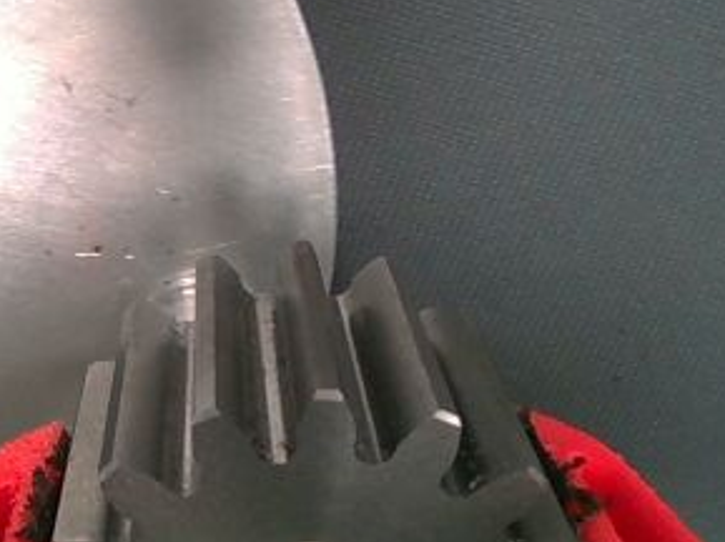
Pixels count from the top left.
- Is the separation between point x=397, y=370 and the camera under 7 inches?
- yes
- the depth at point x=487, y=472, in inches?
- 3.1 inches
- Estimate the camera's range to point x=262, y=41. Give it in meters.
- 0.106 meters
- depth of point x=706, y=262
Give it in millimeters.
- 137 millimeters
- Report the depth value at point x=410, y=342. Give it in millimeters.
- 83 millimeters
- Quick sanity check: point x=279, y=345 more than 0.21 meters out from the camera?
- no
